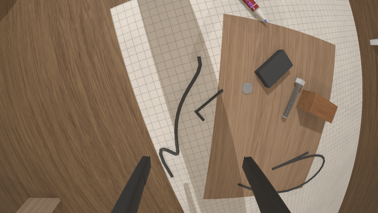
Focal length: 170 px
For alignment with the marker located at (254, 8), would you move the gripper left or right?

Right

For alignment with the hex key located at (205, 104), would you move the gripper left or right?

Right

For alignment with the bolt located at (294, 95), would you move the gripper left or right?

Right

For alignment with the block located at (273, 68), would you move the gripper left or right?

Right

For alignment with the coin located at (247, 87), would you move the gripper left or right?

Right

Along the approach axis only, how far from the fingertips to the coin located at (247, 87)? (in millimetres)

149 mm

